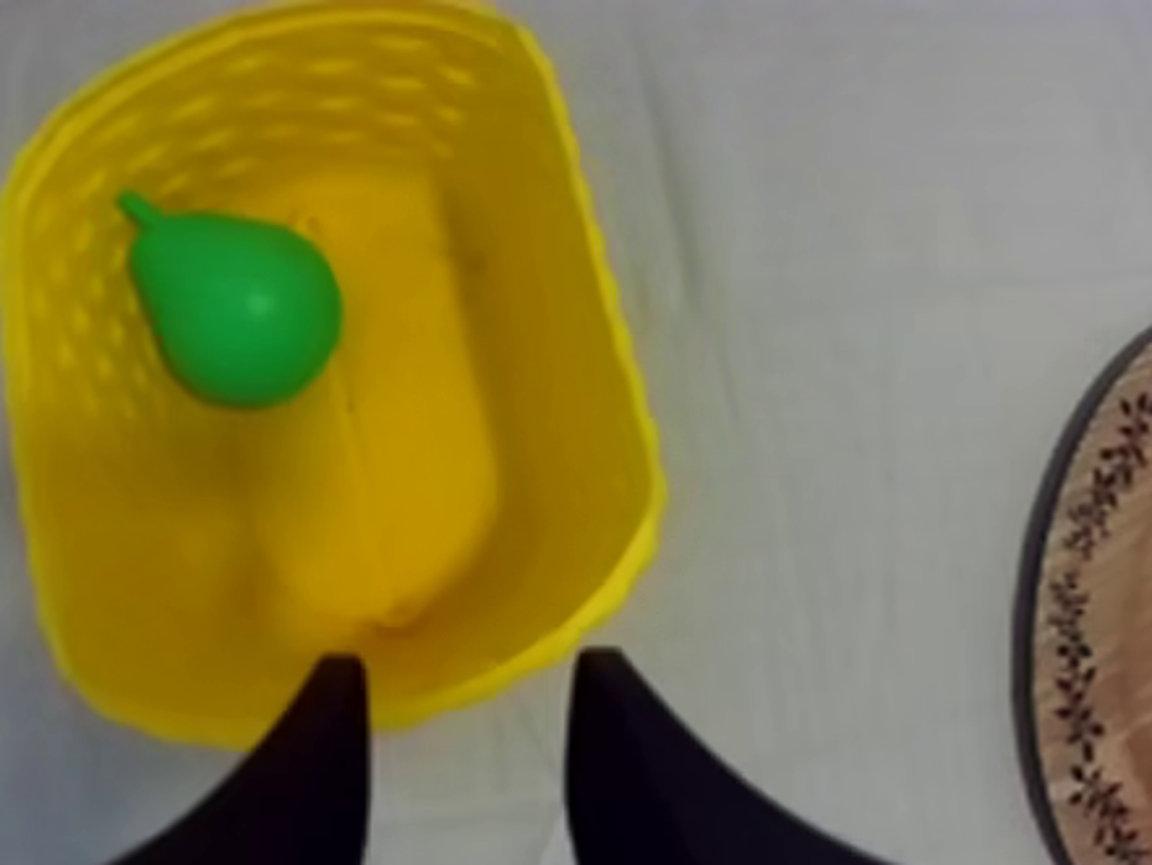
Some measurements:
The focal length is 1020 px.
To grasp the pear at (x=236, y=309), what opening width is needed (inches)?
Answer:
Approximately 2.9in.
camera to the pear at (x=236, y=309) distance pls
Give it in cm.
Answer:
Approximately 33.7cm.
